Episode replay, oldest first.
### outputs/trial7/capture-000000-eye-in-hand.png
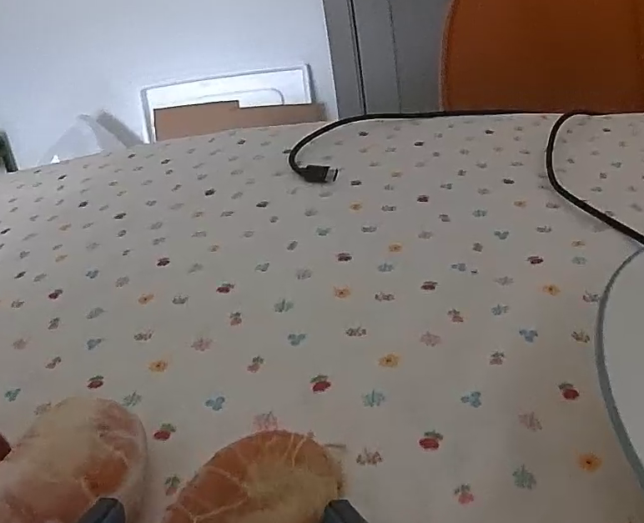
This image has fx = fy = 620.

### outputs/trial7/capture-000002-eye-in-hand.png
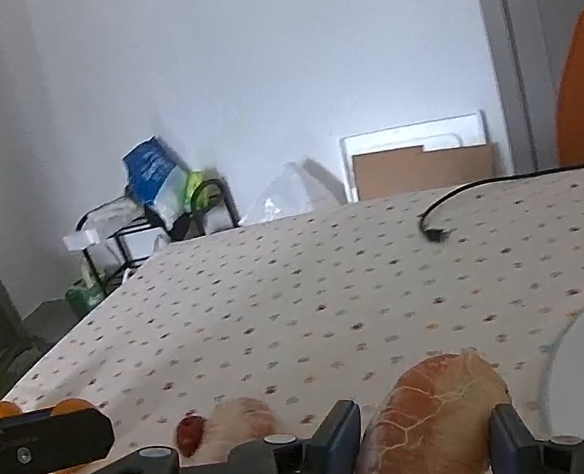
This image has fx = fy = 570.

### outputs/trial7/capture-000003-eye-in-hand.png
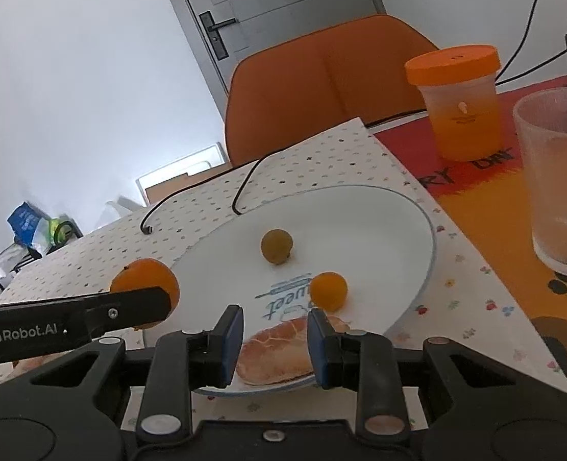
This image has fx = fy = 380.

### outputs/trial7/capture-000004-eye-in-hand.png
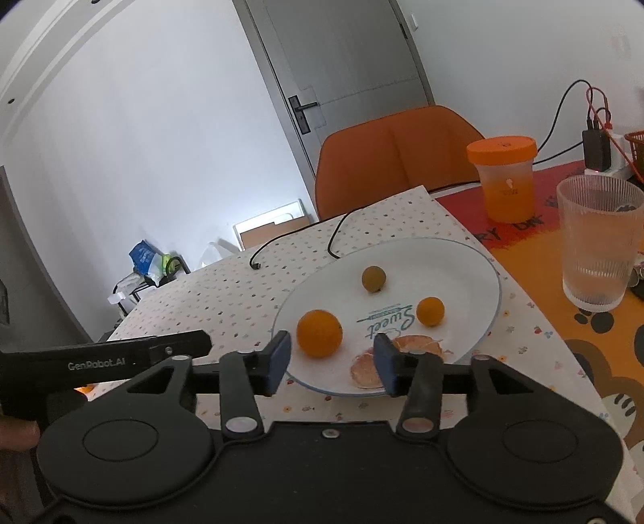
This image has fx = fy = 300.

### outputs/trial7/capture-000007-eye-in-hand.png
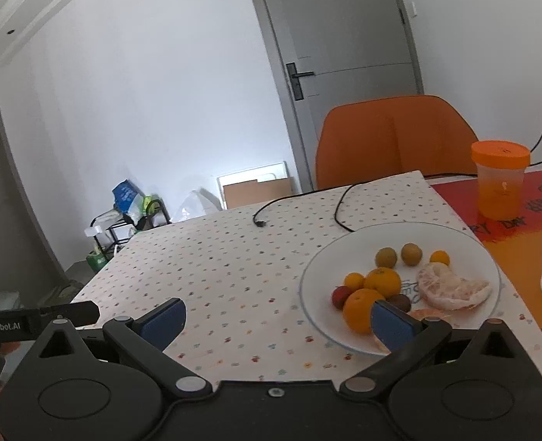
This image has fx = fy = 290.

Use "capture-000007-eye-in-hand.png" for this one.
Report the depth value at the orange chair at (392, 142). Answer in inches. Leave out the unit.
28.8
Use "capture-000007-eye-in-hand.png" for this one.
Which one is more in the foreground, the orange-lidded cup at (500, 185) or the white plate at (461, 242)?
white plate
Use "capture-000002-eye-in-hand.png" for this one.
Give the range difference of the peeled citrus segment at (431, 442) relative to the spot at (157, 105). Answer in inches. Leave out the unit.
-77.3
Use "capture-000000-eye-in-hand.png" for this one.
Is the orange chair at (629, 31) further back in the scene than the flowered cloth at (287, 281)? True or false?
True
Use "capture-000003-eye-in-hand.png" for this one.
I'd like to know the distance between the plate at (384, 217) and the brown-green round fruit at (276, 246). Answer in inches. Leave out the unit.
3.5
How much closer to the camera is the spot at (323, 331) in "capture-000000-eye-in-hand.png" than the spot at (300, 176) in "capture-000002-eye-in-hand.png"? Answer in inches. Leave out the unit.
60.4
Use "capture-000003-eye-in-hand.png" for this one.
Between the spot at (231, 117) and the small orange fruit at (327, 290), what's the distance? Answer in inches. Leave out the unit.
21.6
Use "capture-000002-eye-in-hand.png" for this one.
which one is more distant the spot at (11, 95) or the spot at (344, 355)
spot at (11, 95)
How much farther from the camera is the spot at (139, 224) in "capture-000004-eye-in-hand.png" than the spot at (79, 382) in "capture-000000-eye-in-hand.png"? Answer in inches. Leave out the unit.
62.6
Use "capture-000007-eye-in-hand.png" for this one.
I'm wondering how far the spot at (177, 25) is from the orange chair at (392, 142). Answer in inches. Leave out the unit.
62.6
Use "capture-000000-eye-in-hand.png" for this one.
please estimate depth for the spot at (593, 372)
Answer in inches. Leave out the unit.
8.2
